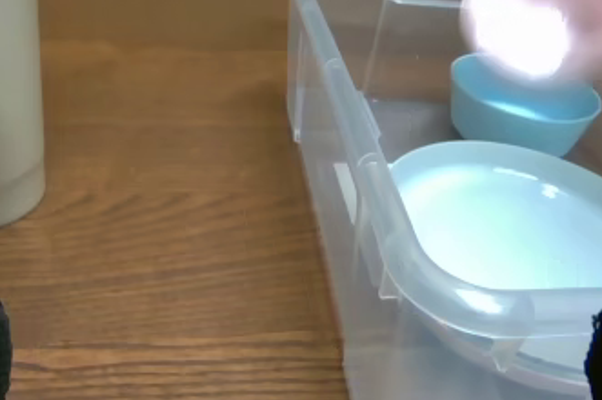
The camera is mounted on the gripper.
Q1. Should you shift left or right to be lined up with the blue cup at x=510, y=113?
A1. right

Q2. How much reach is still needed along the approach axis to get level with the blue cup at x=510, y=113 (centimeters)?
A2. 31 cm

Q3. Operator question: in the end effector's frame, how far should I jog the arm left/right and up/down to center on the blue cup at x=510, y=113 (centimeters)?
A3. 15 cm to the right, then 11 cm down

